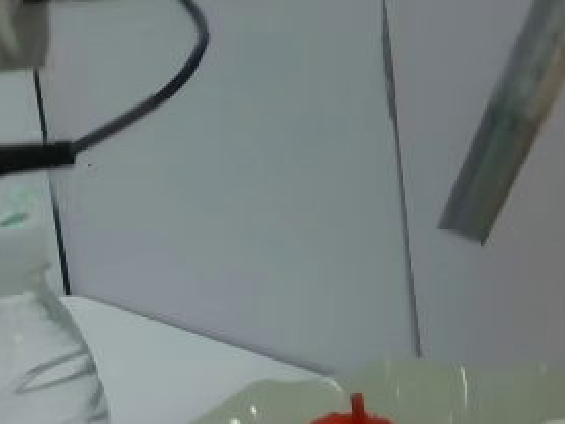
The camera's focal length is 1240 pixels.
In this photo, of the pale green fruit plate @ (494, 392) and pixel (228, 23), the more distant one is pixel (228, 23).
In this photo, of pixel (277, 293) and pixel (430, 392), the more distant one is pixel (277, 293).
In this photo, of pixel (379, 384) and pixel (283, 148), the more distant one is pixel (283, 148).
